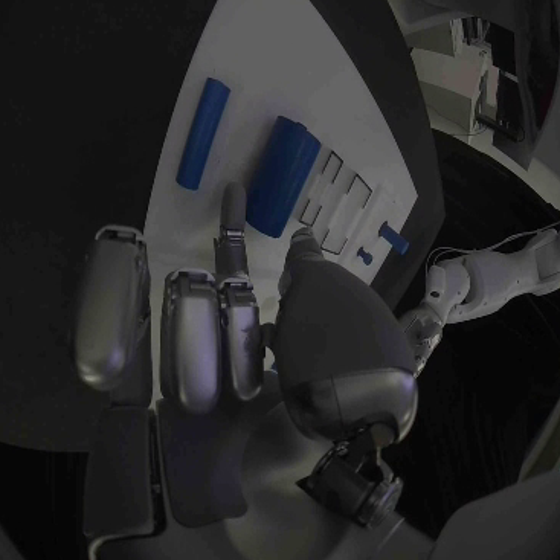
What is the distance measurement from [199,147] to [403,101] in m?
0.24

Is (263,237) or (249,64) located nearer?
(249,64)

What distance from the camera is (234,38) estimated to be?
8.1cm

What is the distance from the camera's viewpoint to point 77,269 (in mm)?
97

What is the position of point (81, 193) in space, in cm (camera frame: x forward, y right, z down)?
(7.9, -11.5, -3.8)

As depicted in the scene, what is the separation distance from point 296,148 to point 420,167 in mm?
299

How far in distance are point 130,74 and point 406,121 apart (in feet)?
0.95

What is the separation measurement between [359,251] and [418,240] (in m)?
0.32

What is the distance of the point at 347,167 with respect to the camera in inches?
6.65

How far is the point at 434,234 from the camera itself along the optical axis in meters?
0.56

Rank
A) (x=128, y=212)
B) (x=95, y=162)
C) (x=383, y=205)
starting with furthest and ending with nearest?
(x=383, y=205) → (x=128, y=212) → (x=95, y=162)

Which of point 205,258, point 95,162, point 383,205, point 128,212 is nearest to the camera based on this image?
point 95,162

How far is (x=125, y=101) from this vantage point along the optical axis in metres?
0.07

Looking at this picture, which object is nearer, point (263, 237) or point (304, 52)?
point (304, 52)

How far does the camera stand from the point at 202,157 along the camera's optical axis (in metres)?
0.10

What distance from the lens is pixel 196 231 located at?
0.441ft

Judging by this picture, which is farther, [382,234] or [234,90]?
[382,234]

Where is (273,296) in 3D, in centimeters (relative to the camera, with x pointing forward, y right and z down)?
(20.5, -0.6, 1.3)

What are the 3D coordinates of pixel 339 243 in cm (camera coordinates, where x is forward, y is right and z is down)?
(21.0, 6.3, -3.0)

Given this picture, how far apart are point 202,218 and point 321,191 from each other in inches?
3.95

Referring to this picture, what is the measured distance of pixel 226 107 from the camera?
0.332ft

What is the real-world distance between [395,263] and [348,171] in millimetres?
325

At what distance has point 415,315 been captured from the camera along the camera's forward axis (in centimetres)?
40.7
